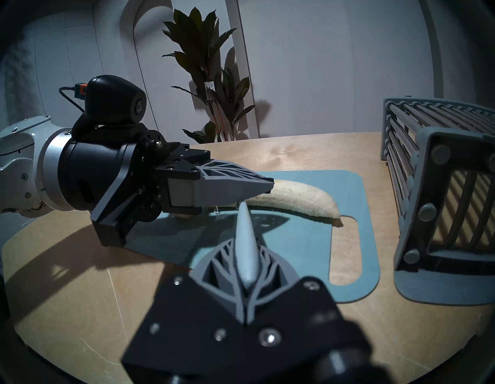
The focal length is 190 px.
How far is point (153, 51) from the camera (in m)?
1.736
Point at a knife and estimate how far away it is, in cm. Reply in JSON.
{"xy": [244, 227], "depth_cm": 10.8}
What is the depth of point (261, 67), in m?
1.430
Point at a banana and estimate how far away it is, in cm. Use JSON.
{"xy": [303, 200], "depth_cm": 16.5}
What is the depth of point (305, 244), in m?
0.146
